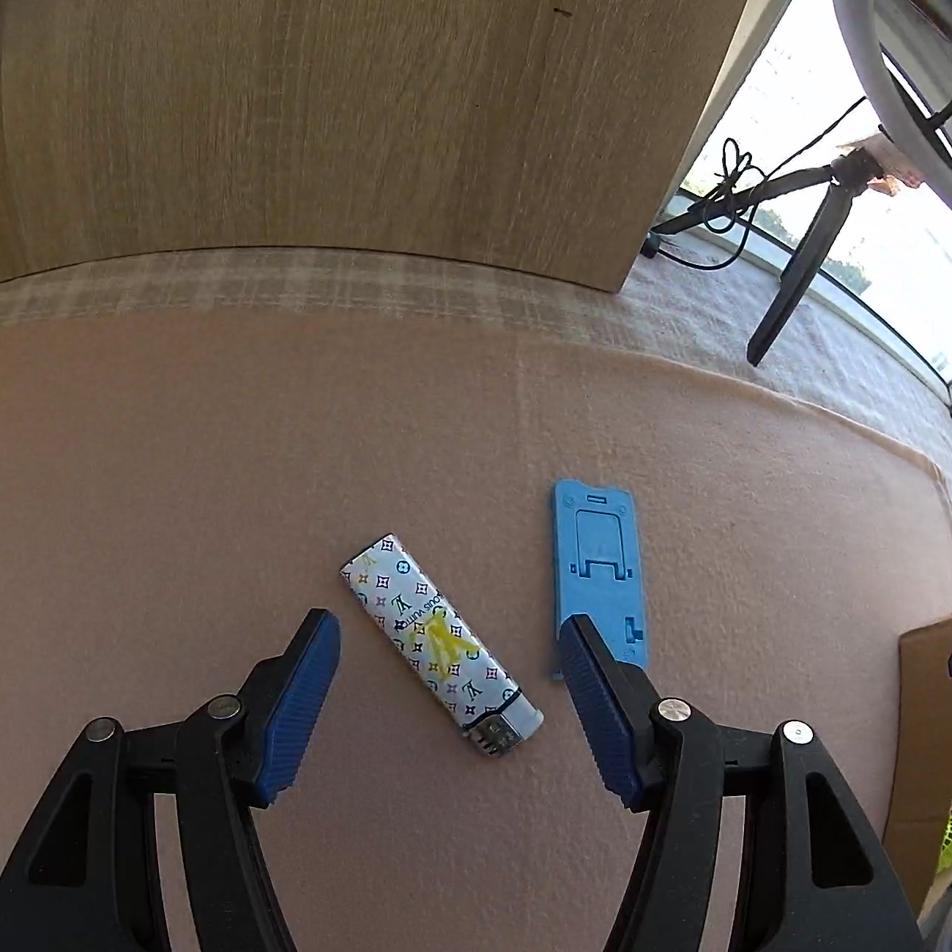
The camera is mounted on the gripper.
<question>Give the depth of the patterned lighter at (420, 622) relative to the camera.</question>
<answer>138 mm.</answer>
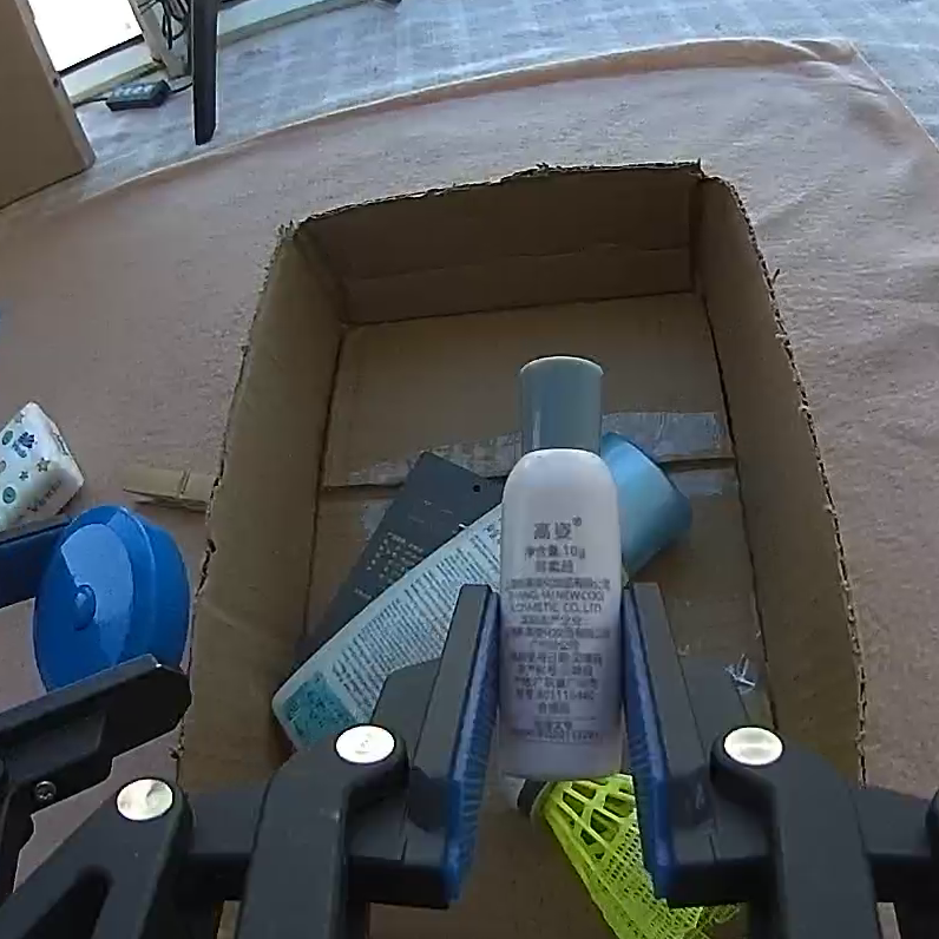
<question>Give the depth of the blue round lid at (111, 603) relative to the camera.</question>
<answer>128 mm.</answer>
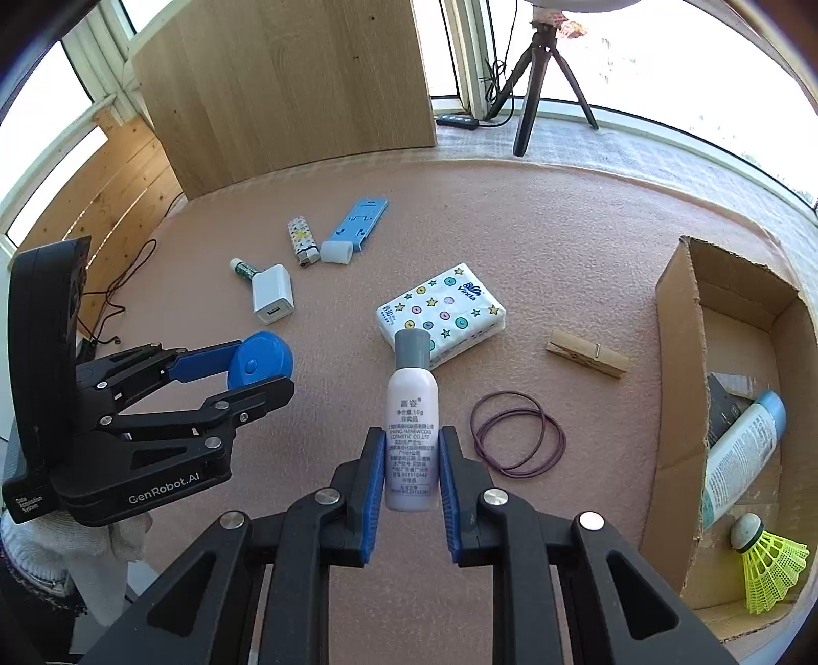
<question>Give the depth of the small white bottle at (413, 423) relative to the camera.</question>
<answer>112 mm.</answer>
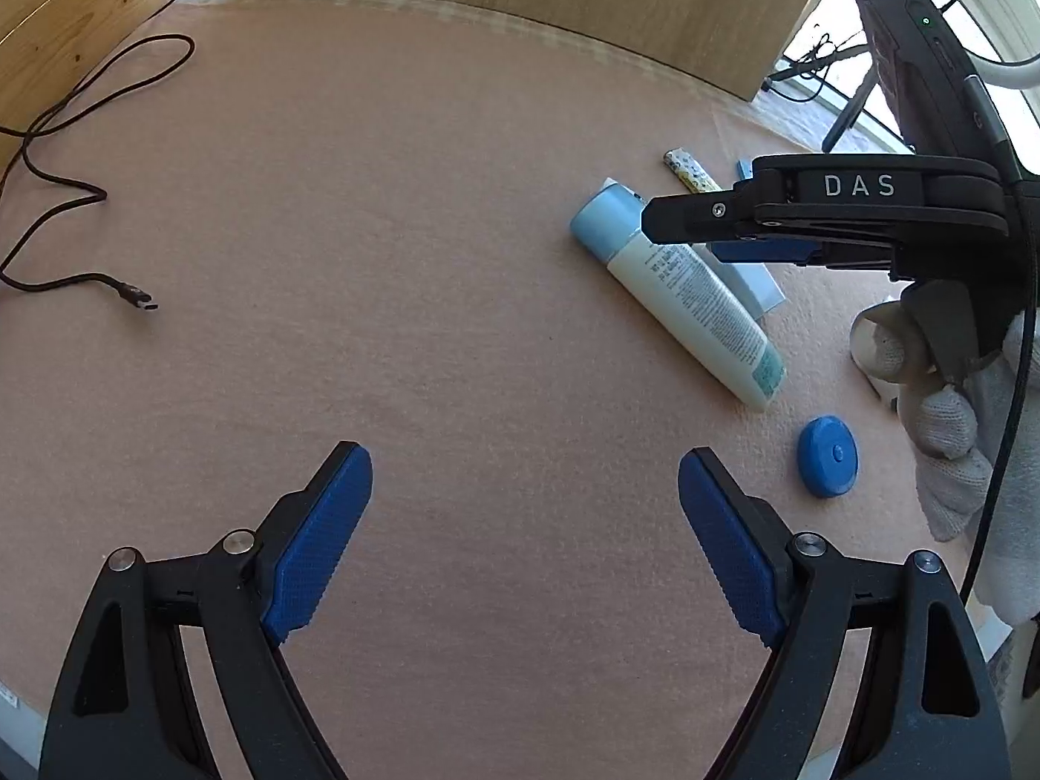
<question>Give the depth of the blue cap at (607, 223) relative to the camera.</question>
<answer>221 mm.</answer>
